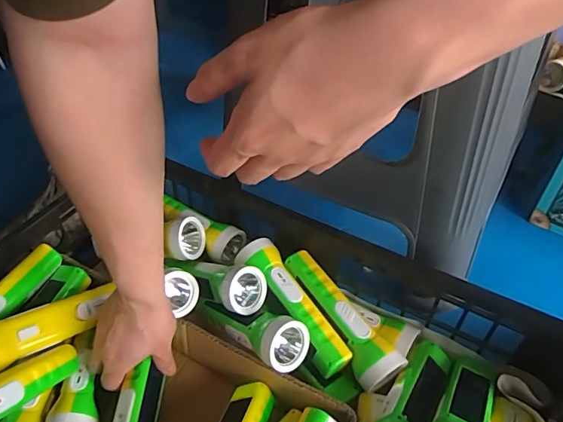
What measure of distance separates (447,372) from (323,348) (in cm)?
14.0

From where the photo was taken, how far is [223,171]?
276 millimetres

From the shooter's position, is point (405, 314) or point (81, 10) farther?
point (405, 314)

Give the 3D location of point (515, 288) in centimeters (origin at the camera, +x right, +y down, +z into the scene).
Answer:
(34.3, 11.4, 69.9)

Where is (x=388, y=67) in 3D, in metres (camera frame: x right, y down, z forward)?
(0.044, -0.060, 0.197)

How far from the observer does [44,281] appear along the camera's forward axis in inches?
20.21

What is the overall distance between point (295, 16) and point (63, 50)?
129 mm

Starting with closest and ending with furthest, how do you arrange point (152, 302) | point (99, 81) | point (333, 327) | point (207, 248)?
point (99, 81) → point (152, 302) → point (333, 327) → point (207, 248)

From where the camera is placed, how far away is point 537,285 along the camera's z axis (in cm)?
68.3

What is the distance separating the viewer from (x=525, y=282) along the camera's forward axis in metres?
0.695

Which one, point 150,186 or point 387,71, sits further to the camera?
point 150,186

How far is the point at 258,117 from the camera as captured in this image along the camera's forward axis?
233 millimetres

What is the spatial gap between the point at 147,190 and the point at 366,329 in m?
0.277

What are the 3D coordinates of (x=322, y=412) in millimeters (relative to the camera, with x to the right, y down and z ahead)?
(37, 187, 420)

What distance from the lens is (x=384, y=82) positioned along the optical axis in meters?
0.203

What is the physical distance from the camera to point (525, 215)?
0.720 metres

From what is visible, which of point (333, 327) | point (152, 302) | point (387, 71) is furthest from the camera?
point (333, 327)

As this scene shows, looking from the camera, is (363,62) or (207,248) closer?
(363,62)

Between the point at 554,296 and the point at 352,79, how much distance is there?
1.968 feet

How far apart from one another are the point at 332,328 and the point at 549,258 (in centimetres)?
39.0

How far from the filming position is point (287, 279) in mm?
508

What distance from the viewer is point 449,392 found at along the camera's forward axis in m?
0.445

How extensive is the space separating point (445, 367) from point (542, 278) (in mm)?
278
